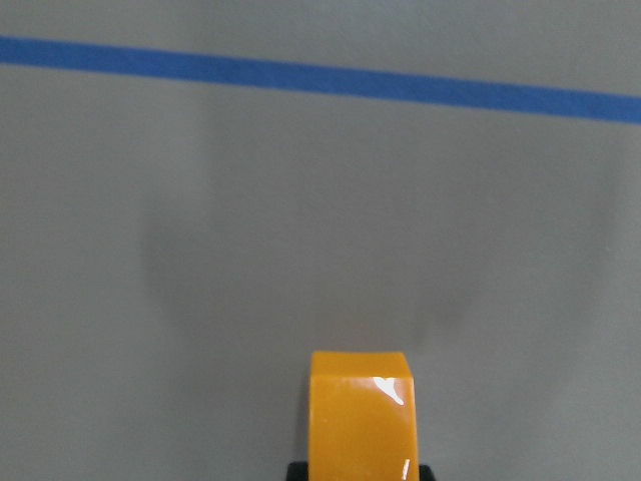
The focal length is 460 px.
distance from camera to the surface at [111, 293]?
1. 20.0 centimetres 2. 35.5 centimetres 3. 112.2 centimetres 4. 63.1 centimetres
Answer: 1.
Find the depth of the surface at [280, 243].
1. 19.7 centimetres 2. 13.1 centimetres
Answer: 1.
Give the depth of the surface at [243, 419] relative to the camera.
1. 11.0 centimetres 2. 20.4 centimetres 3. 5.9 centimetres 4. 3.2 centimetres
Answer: 2.
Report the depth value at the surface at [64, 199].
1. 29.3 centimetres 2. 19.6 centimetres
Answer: 2.
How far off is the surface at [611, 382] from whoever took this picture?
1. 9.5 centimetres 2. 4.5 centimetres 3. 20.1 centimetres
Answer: 3.
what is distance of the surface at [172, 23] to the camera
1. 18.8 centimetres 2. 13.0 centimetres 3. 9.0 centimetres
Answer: 1.
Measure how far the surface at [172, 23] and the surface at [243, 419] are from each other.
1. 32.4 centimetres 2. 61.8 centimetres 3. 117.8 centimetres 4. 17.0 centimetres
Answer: 4.
